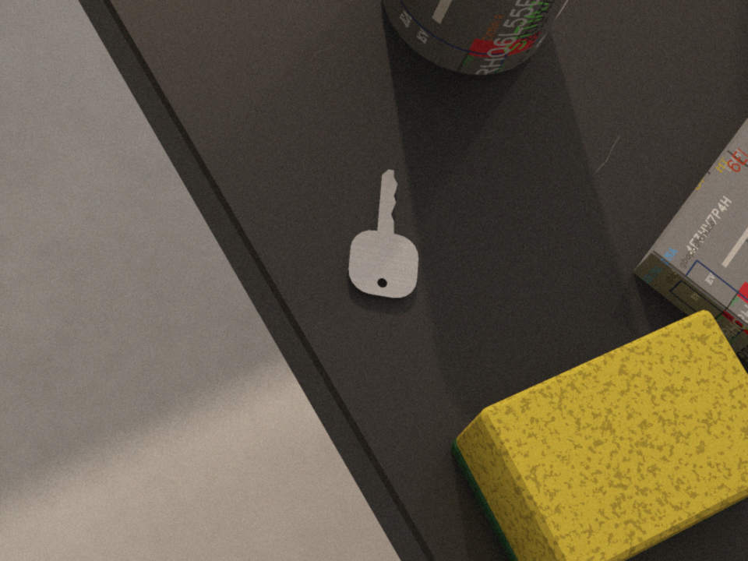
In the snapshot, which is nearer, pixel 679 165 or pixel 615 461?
pixel 615 461

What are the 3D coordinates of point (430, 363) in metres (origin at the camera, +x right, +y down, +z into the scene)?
(0.022, 0.032, 0.582)

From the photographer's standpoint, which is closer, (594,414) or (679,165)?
(594,414)

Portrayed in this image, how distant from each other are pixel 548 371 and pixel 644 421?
0.184 feet

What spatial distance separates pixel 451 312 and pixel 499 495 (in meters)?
0.082

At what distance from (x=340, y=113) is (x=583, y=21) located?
0.124 meters

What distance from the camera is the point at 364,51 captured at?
2.072 ft

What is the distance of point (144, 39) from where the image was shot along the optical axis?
1.998 feet

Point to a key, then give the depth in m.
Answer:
(382, 254), 0.592 m

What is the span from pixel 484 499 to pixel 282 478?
65.3 centimetres

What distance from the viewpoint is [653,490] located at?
53.8 centimetres

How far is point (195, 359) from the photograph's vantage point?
1.221 metres

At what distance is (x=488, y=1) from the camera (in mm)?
586

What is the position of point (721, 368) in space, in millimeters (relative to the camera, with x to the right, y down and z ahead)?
(129, 33, 564)

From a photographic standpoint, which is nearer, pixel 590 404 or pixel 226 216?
pixel 590 404

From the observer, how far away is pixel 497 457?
1.755 feet

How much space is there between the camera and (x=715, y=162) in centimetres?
65.0

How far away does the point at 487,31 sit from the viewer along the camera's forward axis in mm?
604
